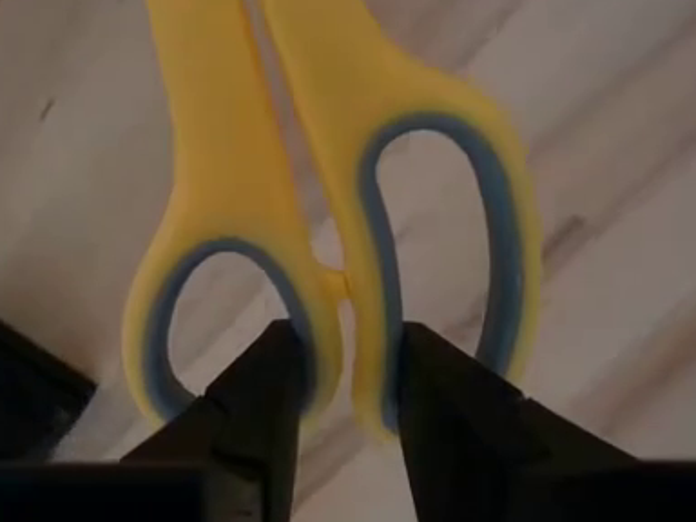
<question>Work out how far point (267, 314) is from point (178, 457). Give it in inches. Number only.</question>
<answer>5.4</answer>
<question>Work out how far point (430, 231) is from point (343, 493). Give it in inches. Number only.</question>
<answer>4.3</answer>
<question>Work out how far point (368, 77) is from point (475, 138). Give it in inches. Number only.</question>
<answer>0.7</answer>
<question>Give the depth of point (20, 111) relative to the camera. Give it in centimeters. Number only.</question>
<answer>16.3</answer>
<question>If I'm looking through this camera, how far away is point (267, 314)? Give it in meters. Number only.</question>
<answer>0.196</answer>
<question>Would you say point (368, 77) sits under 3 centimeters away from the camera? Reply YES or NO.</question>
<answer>NO</answer>
